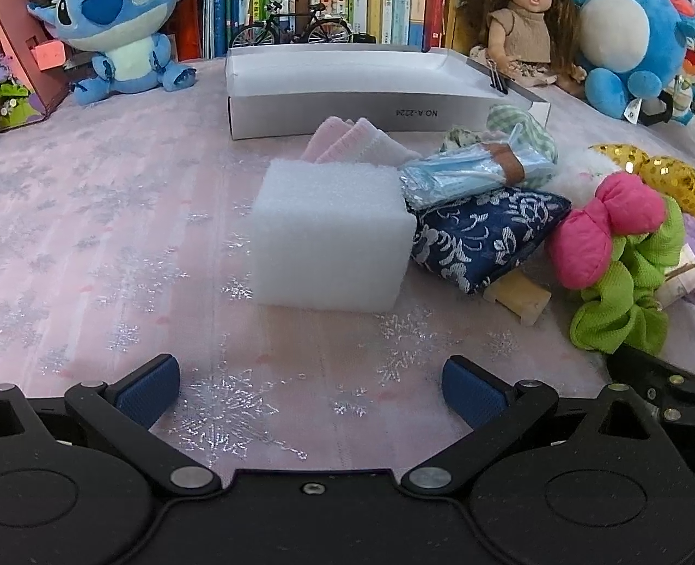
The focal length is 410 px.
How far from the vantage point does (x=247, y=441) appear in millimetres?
133

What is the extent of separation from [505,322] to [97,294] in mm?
198

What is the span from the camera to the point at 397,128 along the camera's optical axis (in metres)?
0.318

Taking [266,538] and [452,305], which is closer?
[266,538]

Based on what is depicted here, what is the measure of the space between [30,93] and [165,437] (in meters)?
0.457

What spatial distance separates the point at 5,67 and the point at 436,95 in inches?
18.70

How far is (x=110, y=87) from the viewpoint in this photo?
37.6 centimetres

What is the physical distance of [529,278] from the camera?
20.6 centimetres

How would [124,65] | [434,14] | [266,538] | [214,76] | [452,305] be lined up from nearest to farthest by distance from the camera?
[266,538] < [452,305] < [124,65] < [214,76] < [434,14]

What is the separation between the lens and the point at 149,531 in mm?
44

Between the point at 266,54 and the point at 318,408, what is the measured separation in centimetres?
45.0

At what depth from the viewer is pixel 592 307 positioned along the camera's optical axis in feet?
0.538

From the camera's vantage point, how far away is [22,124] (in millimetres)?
344

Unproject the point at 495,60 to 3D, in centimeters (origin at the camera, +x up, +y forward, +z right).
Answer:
(29.6, 46.7, 20.8)

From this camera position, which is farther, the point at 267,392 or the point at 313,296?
the point at 313,296

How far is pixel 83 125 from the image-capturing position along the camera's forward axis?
318 mm

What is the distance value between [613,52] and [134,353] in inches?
25.94

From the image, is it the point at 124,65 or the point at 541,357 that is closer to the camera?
the point at 541,357

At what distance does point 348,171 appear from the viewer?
0.580ft

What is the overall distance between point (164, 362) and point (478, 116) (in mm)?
318

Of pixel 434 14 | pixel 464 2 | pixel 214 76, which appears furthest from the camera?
pixel 434 14

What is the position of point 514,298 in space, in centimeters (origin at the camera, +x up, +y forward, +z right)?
(-0.8, 18.2, 8.0)

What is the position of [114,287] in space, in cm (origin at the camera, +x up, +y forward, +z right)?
(-0.4, 17.7, -11.4)
